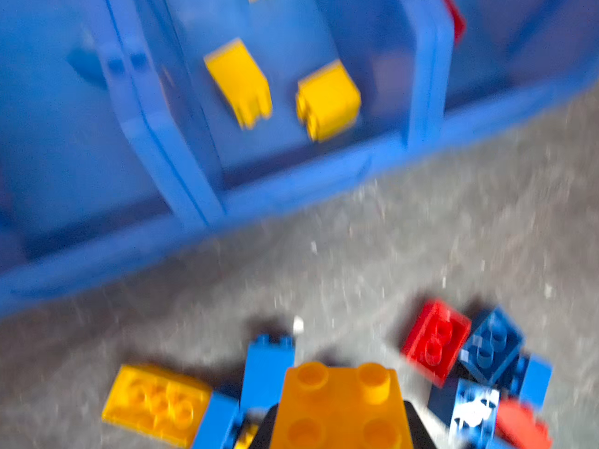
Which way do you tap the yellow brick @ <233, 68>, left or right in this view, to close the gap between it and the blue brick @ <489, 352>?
Right.
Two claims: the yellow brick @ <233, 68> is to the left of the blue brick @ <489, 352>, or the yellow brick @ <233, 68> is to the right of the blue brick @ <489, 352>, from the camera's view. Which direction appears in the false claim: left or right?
Right.
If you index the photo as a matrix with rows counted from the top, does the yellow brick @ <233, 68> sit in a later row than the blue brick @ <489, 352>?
No.
